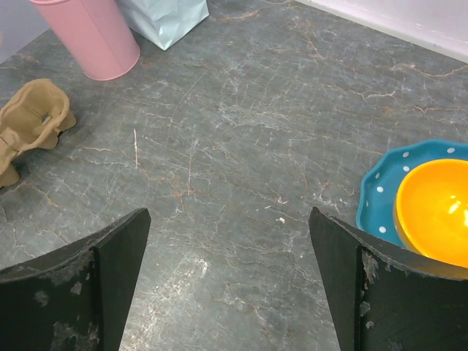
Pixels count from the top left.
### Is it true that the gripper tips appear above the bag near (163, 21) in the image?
No.

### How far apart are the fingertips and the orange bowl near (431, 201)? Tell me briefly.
Close to 24.5 cm.

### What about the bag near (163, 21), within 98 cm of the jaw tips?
Yes.

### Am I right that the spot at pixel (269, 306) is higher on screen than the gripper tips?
No.

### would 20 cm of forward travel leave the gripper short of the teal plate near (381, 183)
No.

